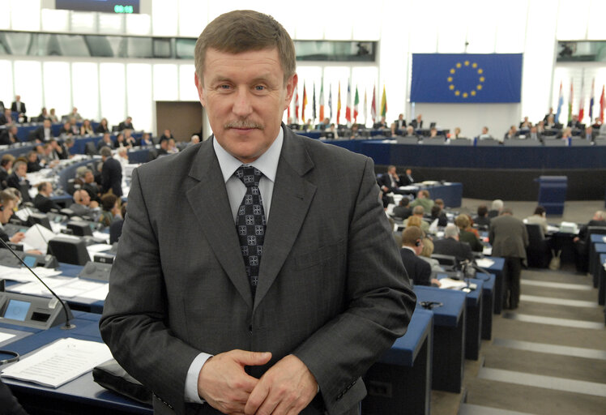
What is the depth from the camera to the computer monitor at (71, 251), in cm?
503.5
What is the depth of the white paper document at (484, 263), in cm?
777.7
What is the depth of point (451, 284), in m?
5.902
